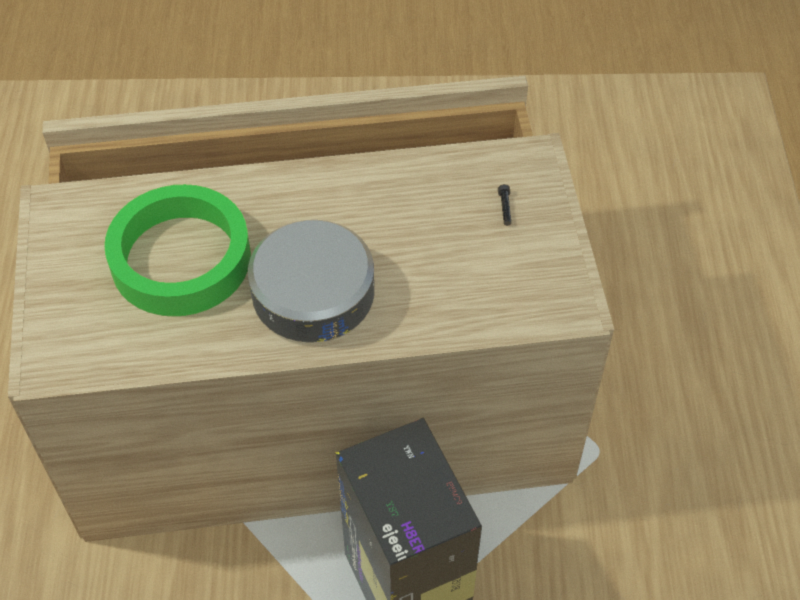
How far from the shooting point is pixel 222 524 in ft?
3.25

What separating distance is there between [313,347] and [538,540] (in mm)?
282

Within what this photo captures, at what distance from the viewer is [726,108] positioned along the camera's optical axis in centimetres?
125.9

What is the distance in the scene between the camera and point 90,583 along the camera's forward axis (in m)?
0.96

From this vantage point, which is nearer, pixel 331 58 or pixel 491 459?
pixel 491 459

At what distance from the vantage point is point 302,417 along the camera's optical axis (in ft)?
2.85

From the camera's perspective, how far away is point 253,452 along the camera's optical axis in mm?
899

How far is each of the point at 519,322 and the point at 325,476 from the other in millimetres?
214

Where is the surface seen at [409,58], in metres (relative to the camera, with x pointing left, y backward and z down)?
(-0.021, -2.643, -0.522)

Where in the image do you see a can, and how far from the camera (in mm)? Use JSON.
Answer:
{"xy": [311, 281], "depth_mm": 814}

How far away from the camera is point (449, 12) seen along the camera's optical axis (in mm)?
2727

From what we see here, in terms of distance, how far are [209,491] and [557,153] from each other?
14.60 inches

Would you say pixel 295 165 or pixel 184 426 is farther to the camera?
pixel 295 165

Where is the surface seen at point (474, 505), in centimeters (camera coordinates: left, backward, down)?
(-6.1, -100.0, 16.8)

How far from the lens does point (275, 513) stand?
3.234 ft

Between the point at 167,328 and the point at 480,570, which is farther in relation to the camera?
the point at 480,570

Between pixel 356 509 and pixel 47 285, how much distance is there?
0.27 metres

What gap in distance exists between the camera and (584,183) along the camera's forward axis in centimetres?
120.1
